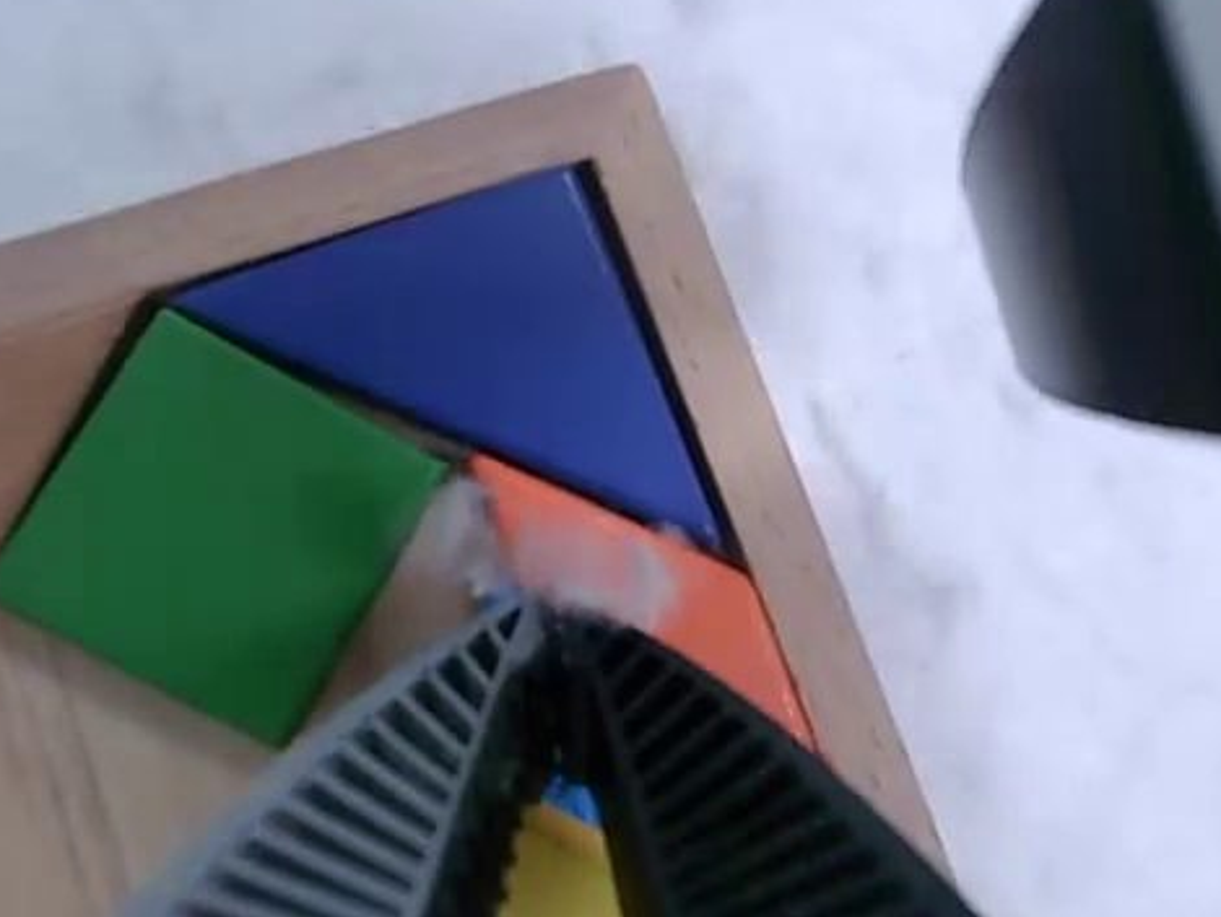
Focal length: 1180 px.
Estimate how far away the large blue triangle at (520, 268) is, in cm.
12.5
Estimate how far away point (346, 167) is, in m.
0.122
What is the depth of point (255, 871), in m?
0.083
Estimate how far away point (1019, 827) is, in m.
0.132
